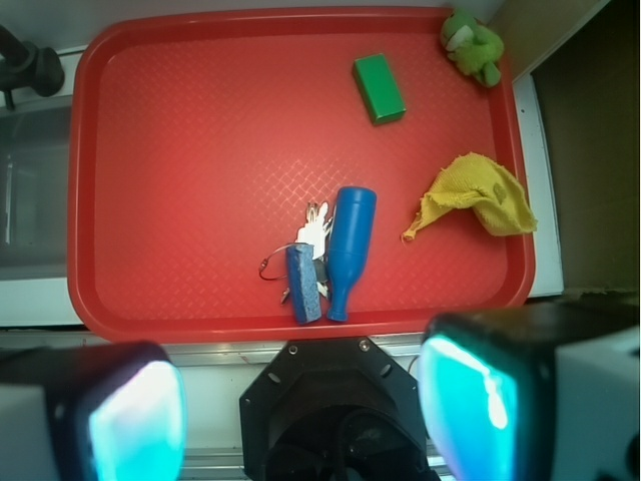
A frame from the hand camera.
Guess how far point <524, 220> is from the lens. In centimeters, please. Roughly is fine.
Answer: Roughly 29cm.
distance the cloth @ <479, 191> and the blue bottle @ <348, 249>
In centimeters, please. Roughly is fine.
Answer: Roughly 13cm.
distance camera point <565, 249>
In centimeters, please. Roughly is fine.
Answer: Roughly 32cm.
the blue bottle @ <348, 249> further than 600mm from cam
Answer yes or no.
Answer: No.
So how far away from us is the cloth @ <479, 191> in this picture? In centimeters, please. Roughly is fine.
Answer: Roughly 29cm.
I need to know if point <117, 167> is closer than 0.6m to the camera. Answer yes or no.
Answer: Yes.
